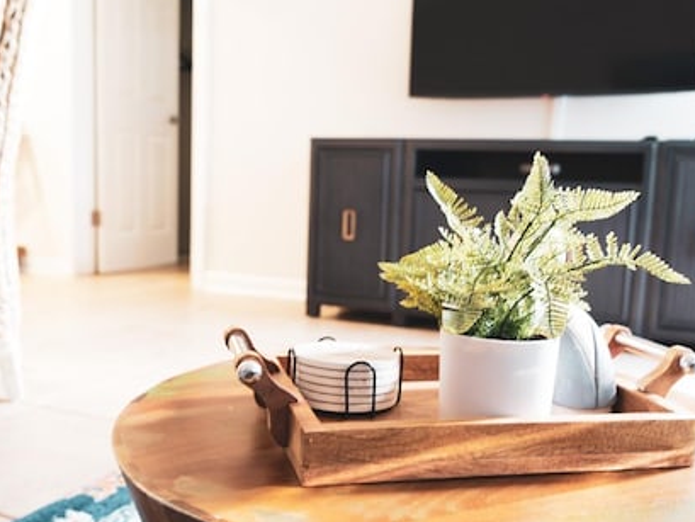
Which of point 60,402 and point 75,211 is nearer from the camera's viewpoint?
point 60,402

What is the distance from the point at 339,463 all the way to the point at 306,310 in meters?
2.16

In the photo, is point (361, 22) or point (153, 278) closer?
point (361, 22)

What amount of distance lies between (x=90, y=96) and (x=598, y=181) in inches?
105

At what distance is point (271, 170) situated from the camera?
118 inches

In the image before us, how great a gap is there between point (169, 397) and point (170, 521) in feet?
0.74

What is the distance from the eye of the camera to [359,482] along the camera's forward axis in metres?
0.49

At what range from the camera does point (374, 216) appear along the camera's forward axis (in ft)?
8.09

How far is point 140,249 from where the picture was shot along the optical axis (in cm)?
385

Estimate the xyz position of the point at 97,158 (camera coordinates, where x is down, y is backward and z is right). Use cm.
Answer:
(-57, -353, -140)

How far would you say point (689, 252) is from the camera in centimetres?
212

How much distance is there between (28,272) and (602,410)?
3.56m

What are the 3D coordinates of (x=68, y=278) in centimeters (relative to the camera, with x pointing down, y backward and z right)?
(9, -338, -149)

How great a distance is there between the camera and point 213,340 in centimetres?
209

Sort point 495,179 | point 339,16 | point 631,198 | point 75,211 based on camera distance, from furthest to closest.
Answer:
point 75,211 > point 339,16 > point 495,179 > point 631,198

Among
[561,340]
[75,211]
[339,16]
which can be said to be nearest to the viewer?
[561,340]

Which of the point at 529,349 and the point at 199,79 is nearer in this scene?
the point at 529,349

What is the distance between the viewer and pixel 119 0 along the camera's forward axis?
3518mm

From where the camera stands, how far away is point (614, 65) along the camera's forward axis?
90.9 inches

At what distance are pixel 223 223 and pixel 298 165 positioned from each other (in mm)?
492

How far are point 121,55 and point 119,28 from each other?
150 mm

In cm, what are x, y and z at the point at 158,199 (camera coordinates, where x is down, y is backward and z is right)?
(-39, -396, -118)

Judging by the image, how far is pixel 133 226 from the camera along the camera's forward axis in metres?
3.79
